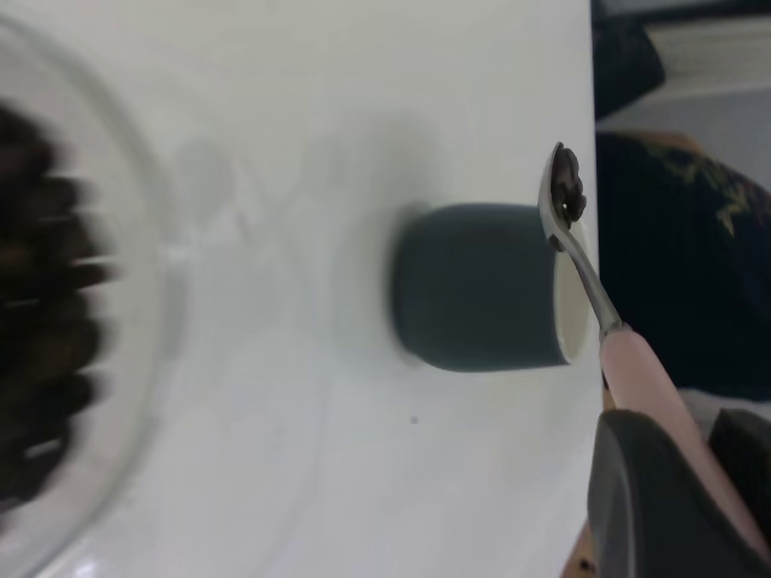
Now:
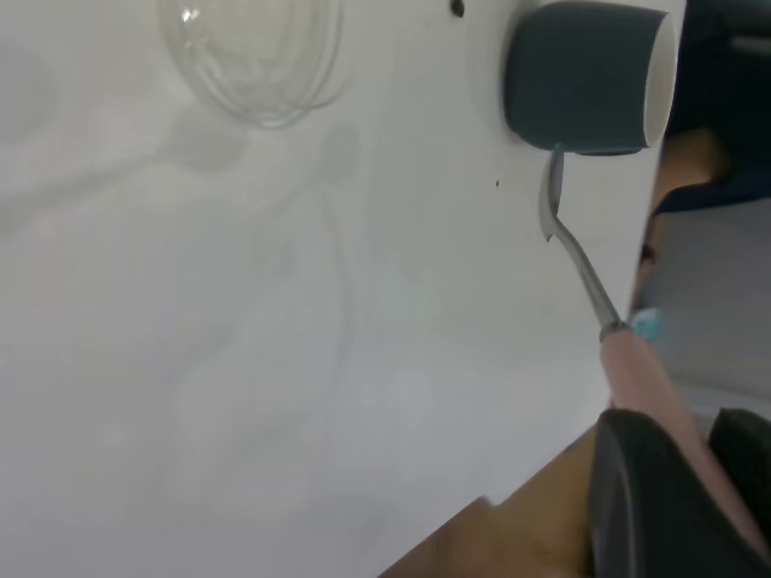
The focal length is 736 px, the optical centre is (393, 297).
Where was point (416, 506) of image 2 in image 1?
out of view
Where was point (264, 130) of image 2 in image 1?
out of view
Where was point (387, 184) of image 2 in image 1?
[261, 560]
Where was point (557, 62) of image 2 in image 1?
[441, 289]
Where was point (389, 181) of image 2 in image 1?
[263, 553]
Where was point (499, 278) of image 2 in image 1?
[440, 499]
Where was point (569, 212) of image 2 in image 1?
hidden
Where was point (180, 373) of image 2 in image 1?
out of view
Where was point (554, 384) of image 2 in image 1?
[535, 523]
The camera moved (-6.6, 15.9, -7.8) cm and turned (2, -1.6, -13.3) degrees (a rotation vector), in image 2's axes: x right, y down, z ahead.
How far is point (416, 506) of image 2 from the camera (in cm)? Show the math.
Same point in image 1: out of view, so can't triangulate
Depth by eye ≈ 47.9 cm
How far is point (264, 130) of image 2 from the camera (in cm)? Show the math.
Same point in image 1: out of view, so can't triangulate
Depth by eye ≈ 28.8 cm
